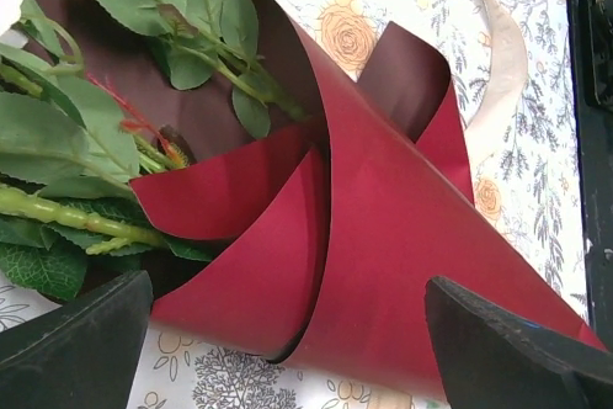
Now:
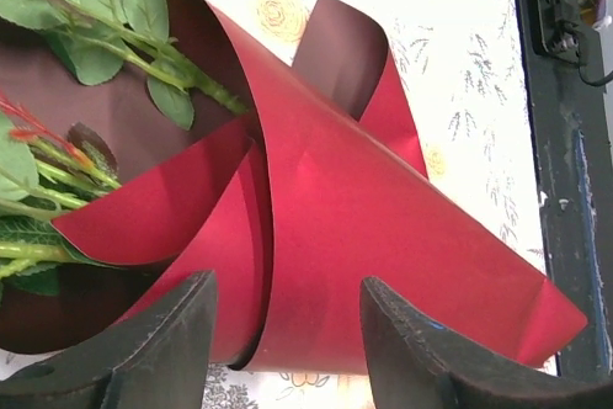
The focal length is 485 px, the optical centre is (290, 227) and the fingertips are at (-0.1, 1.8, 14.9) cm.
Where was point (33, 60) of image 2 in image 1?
[134, 63]
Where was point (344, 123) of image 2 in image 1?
[401, 142]
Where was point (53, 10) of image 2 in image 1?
[161, 20]
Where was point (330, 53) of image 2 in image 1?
[393, 78]
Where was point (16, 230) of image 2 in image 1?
[116, 212]
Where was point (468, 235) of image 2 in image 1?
[513, 270]
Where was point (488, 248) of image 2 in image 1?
[531, 285]
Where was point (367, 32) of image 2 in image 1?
[430, 62]
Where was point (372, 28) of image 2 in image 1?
[435, 59]
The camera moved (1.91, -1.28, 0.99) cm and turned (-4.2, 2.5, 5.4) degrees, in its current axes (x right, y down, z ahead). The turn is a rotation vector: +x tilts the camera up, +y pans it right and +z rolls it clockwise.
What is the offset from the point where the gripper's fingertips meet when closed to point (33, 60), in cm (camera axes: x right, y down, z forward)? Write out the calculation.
Match in image 1: (134, 63)
Lens distortion: small
With the camera's turn undone = (134, 63) rotated by (4.2, -2.5, -5.4) degrees = (88, 37)
Parallax in x = 88 - 33 = 55 px
Pixels from centre = 88 - 290 = -202 px
Depth = (focal length * move right - pixels from centre * move ahead) / parallax = (485 * 1.91 - (-202) * 0.99) / 55 = (926.35 - (-199.98)) / 55 = 1126.33 / 55 = 20.5 cm
Right of the camera = (x - centre x) * depth / focal length = (33 - 290) * 20.5 / 485 = -10.9 cm
Down from the camera = (y - centre y) * depth / focal length = (60 - 227) * 20.5 / 485 = -7.1 cm
Offset = (right, down, depth) - fingertips = (-10.9, -7.1, 20.5) - (-0.1, 1.8, 14.9) = (-10.8, -8.9, 5.6) cm
Would the fingertips close on that exact spot? no
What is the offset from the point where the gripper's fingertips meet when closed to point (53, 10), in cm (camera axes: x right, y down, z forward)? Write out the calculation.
Match in image 1: (161, 20)
Lens distortion: small
With the camera's turn undone = (161, 20) rotated by (4.2, -2.5, -5.4) degrees = (112, -12)
Parallax in x = 112 - 53 = 59 px
Pixels from centre = 112 - 290 = -178 px
Depth = (focal length * move right - pixels from centre * move ahead) / parallax = (485 * 1.91 - (-178) * 0.99) / 59 = (926.35 - (-176.22)) / 59 = 1102.57 / 59 = 18.7 cm
Right of the camera = (x - centre x) * depth / focal length = (53 - 290) * 18.7 / 485 = -9.1 cm
Down from the camera = (y - centre y) * depth / focal length = (10 - 227) * 18.7 / 485 = -8.4 cm
Offset = (right, down, depth) - fingertips = (-9.1, -8.4, 18.7) - (-0.1, 1.8, 14.9) = (-9.0, -10.2, 3.8) cm
Would the fingertips close on that exact spot? no
